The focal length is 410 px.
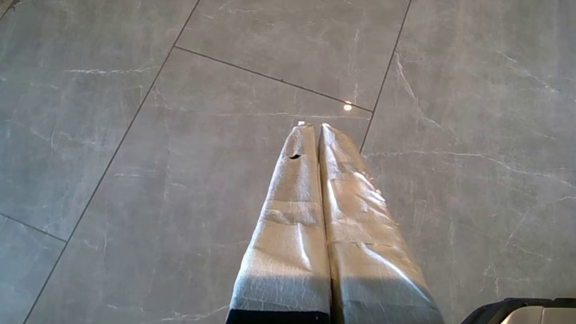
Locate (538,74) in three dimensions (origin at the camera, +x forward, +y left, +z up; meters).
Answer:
(0.793, -0.481, 0.169)

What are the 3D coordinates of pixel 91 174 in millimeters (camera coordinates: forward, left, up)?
(717, 353, -22)

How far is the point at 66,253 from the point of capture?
0.671 metres

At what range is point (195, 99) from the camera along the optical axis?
0.768 meters

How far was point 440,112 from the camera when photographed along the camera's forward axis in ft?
2.504

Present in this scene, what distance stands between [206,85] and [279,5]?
23.6 cm

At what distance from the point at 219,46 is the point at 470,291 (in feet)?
2.077

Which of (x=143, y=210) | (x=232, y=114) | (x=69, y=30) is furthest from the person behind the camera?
(x=69, y=30)

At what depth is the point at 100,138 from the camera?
0.740 meters

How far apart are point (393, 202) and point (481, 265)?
17.0 centimetres

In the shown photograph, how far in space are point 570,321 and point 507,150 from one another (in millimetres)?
396

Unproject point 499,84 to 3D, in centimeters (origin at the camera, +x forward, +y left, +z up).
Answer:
(78.5, -40.3, 14.9)

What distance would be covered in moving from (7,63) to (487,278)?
970 millimetres

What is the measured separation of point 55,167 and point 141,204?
17.9 cm

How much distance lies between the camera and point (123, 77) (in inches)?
30.80

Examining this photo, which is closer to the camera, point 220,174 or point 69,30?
point 220,174

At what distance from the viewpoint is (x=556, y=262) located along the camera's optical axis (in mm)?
674

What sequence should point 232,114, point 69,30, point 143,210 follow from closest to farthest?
point 143,210
point 232,114
point 69,30

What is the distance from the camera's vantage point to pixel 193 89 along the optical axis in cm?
77.4

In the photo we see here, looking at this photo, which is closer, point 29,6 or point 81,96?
point 81,96

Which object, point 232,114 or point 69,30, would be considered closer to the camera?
point 232,114

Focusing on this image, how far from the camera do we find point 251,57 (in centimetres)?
80.0

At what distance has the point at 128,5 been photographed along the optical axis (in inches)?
33.06
